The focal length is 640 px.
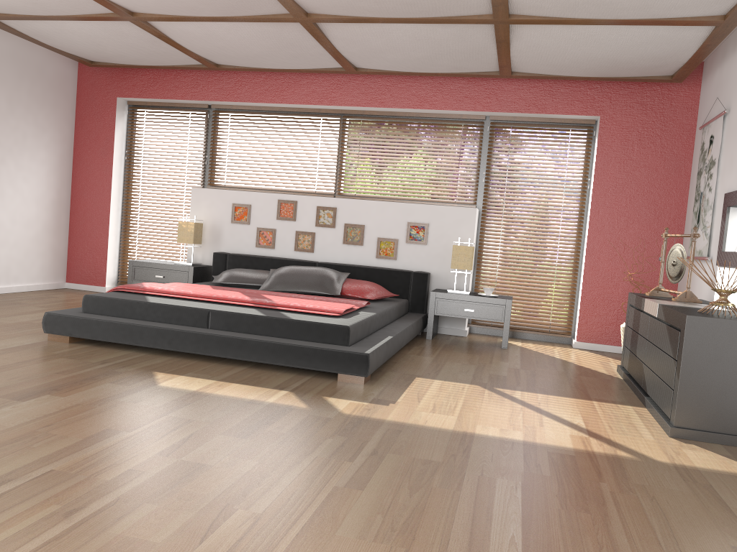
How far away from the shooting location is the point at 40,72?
639cm

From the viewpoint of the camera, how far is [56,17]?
503cm

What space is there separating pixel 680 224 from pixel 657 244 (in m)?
0.25

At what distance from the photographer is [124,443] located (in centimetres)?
241

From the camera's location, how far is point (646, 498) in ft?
7.56

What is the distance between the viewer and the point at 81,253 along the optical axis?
275 inches

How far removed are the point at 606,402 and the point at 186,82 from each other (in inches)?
203

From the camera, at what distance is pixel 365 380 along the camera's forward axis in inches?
146

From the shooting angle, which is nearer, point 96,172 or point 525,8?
point 525,8

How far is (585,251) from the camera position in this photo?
5.79 metres

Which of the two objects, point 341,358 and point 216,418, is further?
point 341,358

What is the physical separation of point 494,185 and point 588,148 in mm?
918

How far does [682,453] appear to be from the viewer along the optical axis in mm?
2888

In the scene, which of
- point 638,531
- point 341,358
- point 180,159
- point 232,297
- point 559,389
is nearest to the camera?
point 638,531

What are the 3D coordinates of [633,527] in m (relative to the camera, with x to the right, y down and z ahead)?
(0.85, 0.81, 2.05)

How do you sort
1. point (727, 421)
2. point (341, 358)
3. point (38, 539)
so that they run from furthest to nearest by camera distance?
point (341, 358) → point (727, 421) → point (38, 539)

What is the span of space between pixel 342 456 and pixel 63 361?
2.00 m

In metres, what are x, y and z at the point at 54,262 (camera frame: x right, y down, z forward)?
(-3.37, -0.14, 6.84)

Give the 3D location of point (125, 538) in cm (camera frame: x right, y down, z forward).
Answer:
(-65, 70, 170)

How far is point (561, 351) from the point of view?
220 inches

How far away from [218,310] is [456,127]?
10.8 feet

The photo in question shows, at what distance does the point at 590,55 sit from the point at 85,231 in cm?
536

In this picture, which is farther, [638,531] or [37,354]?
[37,354]
